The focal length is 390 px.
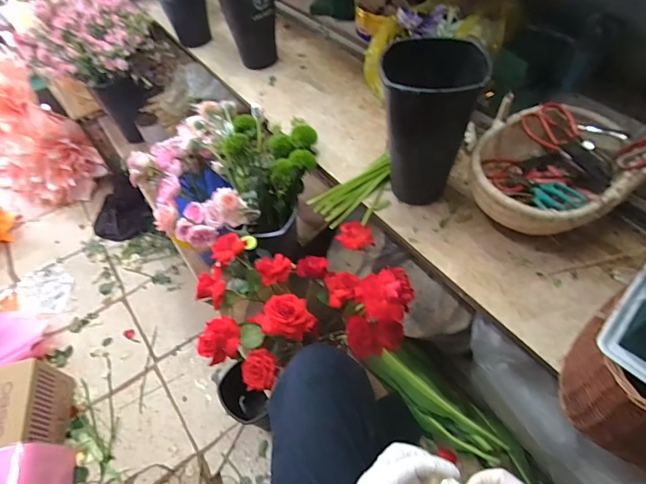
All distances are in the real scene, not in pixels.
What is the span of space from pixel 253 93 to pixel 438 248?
826 millimetres

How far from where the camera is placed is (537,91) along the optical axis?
3.868 feet

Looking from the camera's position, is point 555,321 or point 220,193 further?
point 220,193

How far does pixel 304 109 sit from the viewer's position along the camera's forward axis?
47.25 inches

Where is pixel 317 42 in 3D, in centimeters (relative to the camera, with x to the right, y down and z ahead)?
(-2.1, -77.6, 150.4)

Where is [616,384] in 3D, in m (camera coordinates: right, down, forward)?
(0.372, 0.181, 0.483)

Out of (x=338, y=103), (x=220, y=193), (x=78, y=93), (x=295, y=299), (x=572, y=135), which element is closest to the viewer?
(x=295, y=299)

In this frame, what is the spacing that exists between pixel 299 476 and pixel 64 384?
1340mm

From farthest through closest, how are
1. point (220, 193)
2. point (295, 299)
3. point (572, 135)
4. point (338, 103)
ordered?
point (338, 103) > point (220, 193) > point (572, 135) > point (295, 299)

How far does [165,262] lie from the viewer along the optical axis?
1.910 metres

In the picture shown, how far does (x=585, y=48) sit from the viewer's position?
3.589 feet

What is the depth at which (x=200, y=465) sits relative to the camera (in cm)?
132.9

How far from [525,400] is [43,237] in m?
2.336

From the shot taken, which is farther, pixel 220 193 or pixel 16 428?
pixel 16 428

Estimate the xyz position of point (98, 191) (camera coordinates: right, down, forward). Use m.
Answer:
(-1.333, -0.300, 2.328)

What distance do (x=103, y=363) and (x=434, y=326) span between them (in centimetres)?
135.7

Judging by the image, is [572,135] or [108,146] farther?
[108,146]

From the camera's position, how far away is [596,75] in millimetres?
1123

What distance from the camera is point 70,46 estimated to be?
1.510 m

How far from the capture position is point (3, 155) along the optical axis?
2.132 meters

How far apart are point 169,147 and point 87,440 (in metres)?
1.094

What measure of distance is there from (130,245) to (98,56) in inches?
34.82

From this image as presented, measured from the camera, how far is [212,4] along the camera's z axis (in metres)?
1.611
